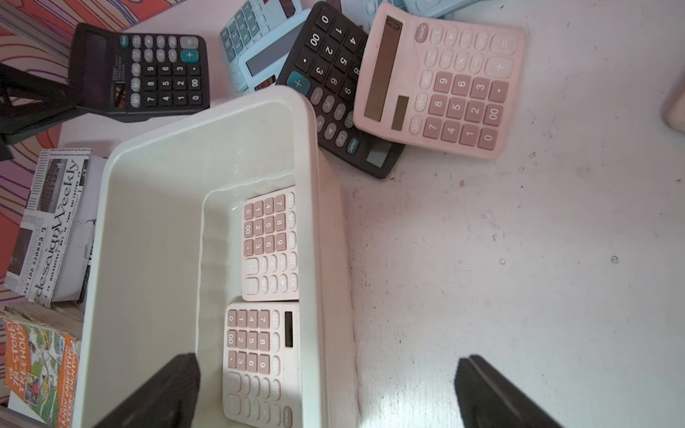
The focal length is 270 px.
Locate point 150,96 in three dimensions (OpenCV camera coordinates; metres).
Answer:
(-0.224, -0.127, 0.306)

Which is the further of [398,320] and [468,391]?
[398,320]

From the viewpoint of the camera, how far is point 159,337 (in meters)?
0.259

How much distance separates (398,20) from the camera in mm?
276

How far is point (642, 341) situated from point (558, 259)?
2.88 inches

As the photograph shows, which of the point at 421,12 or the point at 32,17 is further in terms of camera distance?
the point at 32,17

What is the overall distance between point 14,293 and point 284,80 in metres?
0.605

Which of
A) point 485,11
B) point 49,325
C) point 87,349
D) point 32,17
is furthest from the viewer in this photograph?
point 32,17

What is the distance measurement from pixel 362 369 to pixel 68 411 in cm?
39.8

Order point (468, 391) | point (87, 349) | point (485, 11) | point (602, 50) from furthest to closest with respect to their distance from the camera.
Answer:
point (485, 11)
point (602, 50)
point (87, 349)
point (468, 391)

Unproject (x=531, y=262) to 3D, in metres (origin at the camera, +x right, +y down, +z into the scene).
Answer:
(0.167, 0.040, 0.244)

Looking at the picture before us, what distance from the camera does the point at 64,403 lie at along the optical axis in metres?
0.341

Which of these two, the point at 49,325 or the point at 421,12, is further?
the point at 49,325

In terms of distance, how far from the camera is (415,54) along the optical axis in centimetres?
27.6

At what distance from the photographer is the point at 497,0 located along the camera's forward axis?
0.298m

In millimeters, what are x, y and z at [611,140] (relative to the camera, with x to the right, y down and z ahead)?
(231, -59, 241)

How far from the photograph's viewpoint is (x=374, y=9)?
32.2cm

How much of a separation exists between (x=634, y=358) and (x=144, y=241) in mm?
424

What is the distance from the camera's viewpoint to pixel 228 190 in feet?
1.040

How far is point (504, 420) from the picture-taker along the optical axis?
66 millimetres

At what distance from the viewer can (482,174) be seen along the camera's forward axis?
271mm

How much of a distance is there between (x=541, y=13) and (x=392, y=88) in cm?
16.5

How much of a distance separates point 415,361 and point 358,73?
0.277 metres
